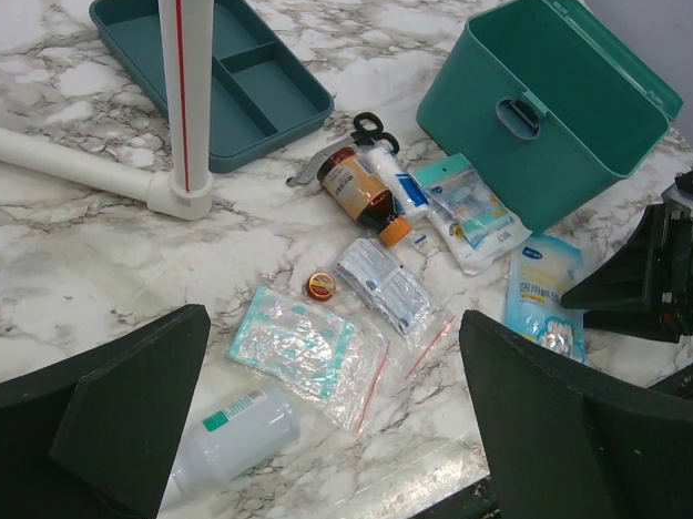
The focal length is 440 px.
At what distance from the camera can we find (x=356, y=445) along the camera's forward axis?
0.342 meters

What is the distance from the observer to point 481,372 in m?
0.122

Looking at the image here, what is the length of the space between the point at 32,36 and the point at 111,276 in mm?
261

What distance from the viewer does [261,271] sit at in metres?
0.380

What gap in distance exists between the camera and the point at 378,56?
55.4cm

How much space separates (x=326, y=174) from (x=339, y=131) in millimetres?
92

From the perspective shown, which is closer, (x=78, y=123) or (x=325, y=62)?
(x=78, y=123)

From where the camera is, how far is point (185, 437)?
0.918 ft

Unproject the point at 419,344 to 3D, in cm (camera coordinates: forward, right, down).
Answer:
(39.7, 6.7, 7.8)

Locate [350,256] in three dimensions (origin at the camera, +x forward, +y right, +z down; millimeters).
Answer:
(398, 4, -2)

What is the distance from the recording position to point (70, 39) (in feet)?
1.385

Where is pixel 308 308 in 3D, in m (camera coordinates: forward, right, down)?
(0.372, -0.032, 0.042)

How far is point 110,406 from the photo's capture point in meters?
0.090

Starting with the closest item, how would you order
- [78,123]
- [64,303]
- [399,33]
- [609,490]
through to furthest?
[609,490] < [64,303] < [78,123] < [399,33]

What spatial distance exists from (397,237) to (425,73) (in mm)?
281

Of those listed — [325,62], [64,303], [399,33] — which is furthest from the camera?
[399,33]

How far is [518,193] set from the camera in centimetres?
45.6

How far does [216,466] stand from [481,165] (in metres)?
0.384

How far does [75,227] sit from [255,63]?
0.847 ft

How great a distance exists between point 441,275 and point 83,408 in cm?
38.6

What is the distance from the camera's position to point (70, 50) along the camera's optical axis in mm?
417

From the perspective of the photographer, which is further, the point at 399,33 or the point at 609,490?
the point at 399,33

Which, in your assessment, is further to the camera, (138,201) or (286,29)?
(286,29)
